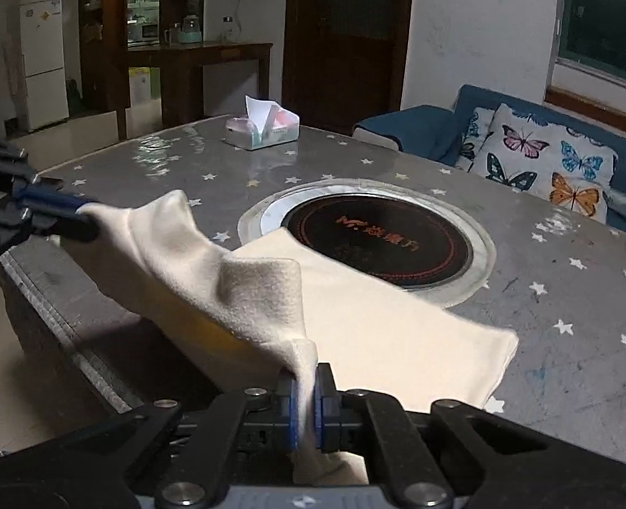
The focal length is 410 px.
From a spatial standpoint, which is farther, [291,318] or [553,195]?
[553,195]

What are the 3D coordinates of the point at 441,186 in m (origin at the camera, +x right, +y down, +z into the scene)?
(0.215, -0.115, 0.663)

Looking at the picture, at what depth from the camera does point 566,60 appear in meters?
1.947

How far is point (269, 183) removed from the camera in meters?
0.614

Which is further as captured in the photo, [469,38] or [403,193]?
[469,38]

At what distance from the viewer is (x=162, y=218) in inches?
7.79

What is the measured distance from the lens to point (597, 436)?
0.245 m

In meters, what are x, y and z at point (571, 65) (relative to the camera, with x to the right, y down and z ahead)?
(1.536, -1.141, 1.911)

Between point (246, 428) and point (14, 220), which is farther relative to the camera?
point (14, 220)

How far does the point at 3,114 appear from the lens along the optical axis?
3322mm

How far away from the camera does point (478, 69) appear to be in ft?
6.202

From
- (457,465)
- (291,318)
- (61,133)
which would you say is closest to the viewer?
(457,465)

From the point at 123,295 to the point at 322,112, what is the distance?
8.793 feet

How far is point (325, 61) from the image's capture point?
2.540m

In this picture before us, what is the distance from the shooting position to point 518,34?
5.527 ft

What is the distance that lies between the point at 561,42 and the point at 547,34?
0.654m

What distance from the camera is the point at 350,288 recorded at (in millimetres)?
371

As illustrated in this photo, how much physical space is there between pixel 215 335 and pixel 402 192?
0.512 meters

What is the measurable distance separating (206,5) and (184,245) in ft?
10.636

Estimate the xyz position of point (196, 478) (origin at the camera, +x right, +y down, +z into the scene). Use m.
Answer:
(-0.019, 0.036, 0.058)

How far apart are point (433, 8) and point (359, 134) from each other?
105.6 centimetres

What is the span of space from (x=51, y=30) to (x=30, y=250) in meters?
4.240

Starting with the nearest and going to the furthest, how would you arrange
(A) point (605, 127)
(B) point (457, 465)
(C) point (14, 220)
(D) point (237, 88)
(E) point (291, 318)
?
(B) point (457, 465), (E) point (291, 318), (C) point (14, 220), (A) point (605, 127), (D) point (237, 88)
